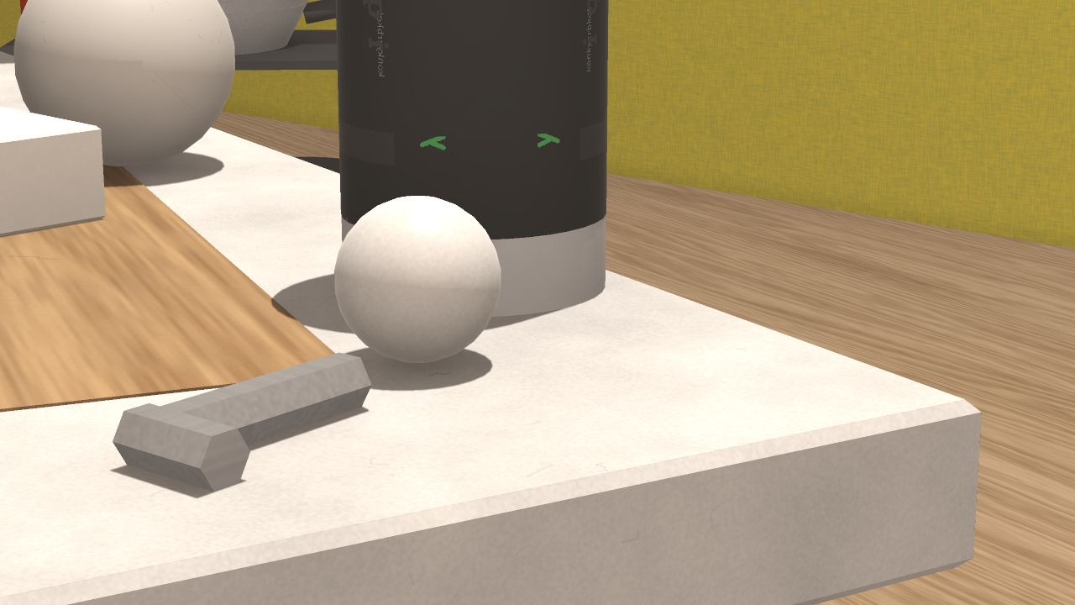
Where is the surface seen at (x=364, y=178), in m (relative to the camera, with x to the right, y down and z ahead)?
(-0.033, -0.024, 0.381)

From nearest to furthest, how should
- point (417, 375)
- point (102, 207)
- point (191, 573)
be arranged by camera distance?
point (191, 573)
point (417, 375)
point (102, 207)

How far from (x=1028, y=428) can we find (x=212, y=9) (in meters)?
2.12

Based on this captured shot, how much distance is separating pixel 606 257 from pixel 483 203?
3.05 metres

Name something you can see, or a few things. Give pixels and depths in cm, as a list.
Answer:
- ball [417,279]: 33.1 cm

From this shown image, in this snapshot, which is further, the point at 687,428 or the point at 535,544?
the point at 687,428

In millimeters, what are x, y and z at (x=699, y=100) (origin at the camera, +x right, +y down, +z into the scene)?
(322, -403, 3985)

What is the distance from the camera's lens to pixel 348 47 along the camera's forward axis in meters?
0.38

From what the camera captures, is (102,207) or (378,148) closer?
(378,148)

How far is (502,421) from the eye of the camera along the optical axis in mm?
316

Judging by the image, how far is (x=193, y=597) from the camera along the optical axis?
0.26 meters

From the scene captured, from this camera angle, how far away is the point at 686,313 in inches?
15.01

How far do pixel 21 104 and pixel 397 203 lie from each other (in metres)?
0.33

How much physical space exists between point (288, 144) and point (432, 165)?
13.746 feet

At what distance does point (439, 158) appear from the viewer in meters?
0.37

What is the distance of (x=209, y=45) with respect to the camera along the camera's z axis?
508mm

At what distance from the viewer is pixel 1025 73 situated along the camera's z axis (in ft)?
11.47

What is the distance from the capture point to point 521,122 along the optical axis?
371mm
